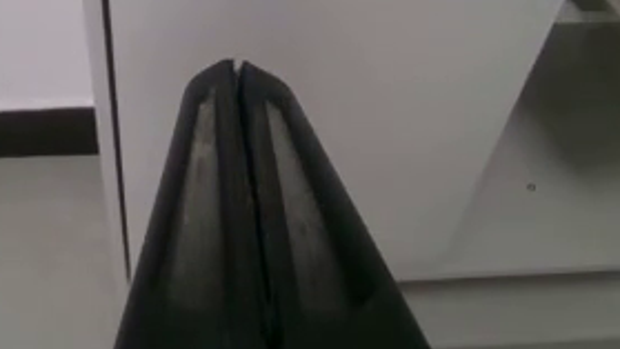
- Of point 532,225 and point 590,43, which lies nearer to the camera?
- point 532,225
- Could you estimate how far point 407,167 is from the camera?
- 0.440 metres
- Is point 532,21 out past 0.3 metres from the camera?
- yep
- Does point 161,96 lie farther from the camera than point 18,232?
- nope
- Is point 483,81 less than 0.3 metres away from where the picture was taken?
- nope
